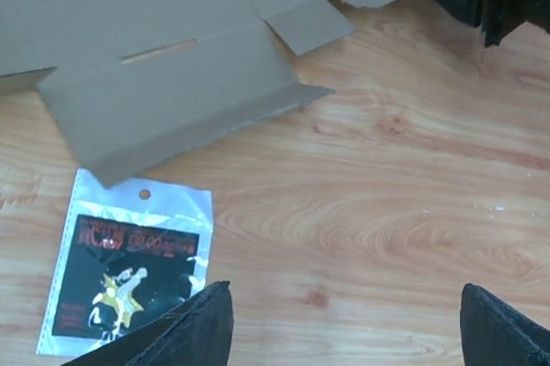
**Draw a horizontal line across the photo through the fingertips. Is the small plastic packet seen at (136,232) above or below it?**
above

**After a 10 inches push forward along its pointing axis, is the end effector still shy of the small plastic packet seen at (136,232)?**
no

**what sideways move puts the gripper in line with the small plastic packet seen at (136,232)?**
left by 5.7 inches

